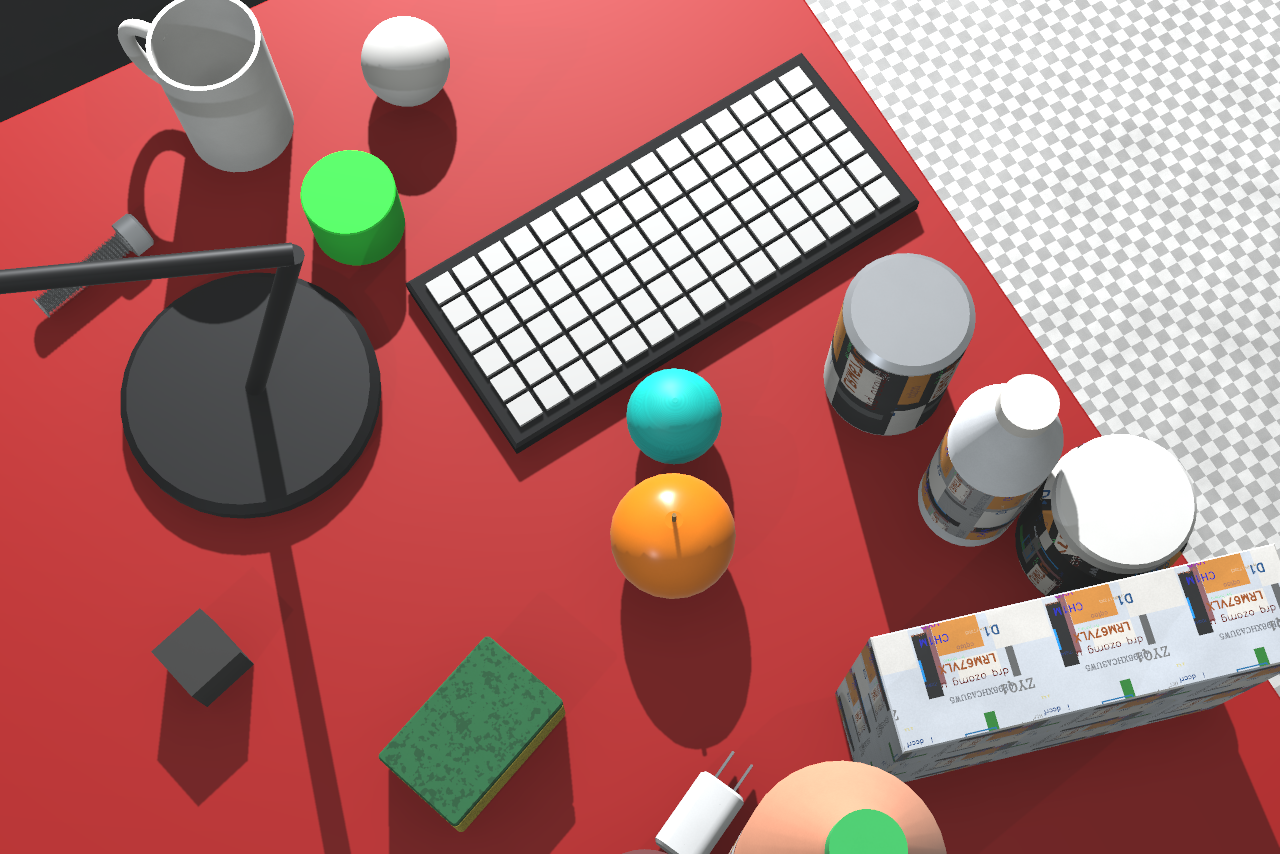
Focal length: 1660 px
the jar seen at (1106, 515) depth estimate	35.3 inches.
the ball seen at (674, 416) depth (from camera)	37.7 inches.
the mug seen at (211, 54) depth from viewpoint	41.5 inches.
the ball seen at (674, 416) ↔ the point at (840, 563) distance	5.3 inches.
